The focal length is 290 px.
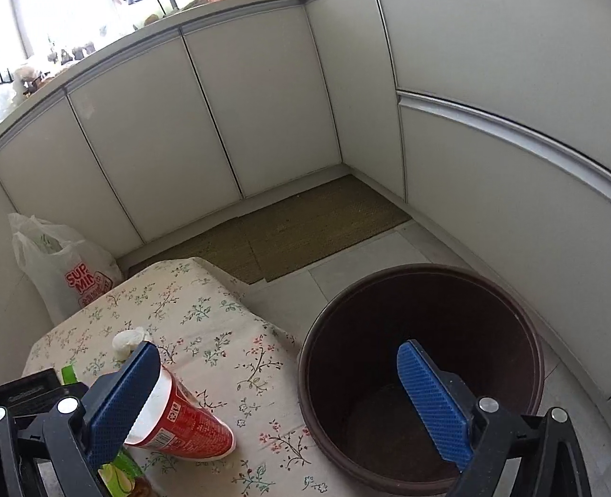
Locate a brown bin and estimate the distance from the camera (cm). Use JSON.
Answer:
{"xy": [373, 396], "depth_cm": 45.2}

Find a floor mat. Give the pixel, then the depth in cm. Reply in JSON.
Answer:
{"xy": [304, 234], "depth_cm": 90.5}

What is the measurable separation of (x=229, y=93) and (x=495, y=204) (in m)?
0.786

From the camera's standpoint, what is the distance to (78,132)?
647 mm

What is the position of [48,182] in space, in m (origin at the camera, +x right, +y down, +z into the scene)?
(-0.838, -0.236, 0.667)

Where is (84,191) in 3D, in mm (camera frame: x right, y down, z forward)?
(-724, -202, 751)

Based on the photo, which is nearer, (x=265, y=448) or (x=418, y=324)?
(x=265, y=448)

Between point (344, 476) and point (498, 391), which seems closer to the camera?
point (344, 476)

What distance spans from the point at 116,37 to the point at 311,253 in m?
0.883

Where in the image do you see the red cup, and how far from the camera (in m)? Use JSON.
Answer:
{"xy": [186, 423], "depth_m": 0.174}

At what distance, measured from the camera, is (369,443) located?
39.2cm

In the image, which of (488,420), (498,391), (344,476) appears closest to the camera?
(488,420)

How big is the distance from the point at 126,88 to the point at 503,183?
97.5 cm

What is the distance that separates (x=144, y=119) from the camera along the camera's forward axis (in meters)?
0.732

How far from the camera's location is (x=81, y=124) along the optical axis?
64.0cm

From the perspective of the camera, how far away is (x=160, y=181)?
86.6 centimetres

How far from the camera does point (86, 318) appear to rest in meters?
0.414

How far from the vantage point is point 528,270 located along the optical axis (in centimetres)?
42.9

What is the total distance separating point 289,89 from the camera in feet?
2.836

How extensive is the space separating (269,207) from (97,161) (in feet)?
2.087
